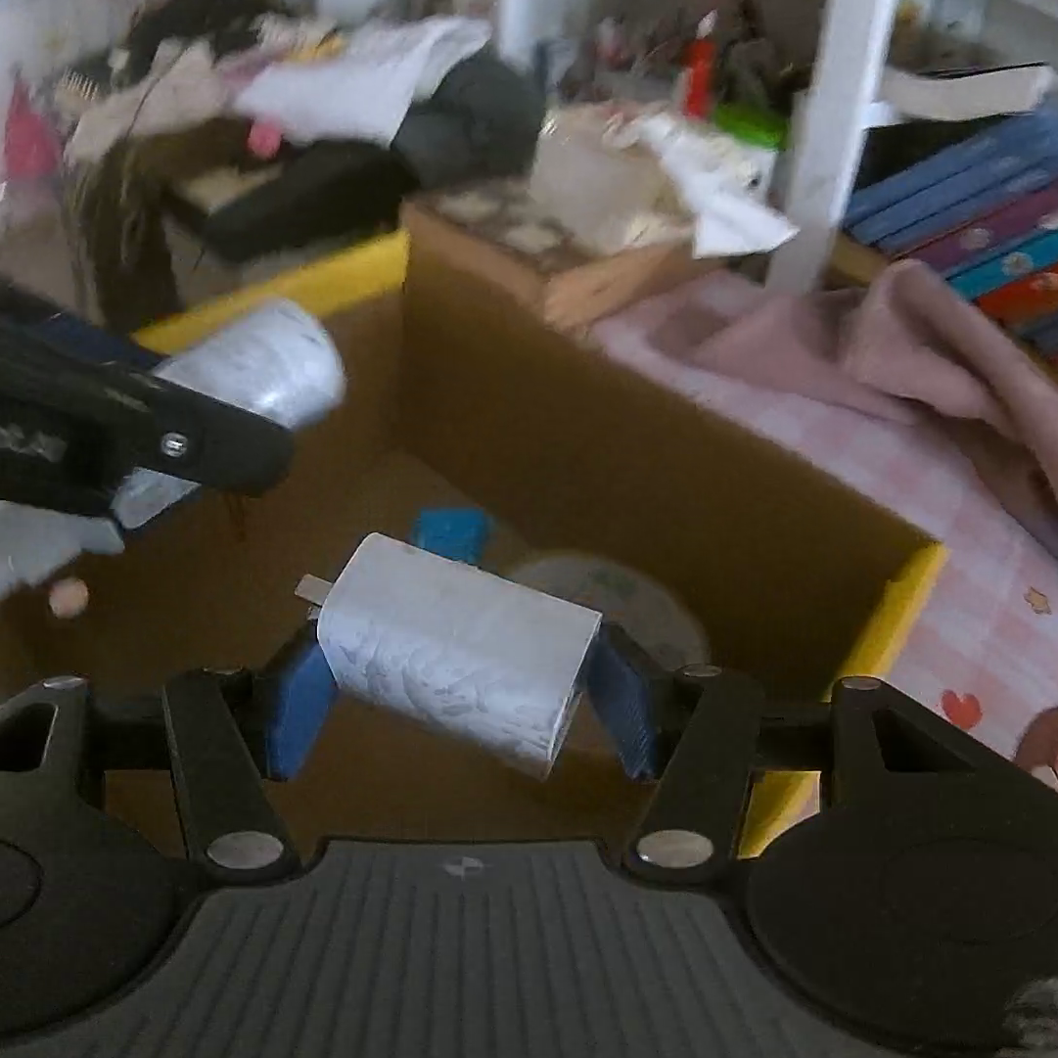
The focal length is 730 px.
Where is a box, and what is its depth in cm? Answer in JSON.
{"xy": [491, 234], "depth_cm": 45.6}
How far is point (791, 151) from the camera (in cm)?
50.3
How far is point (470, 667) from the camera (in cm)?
11.2
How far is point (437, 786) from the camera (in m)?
0.240
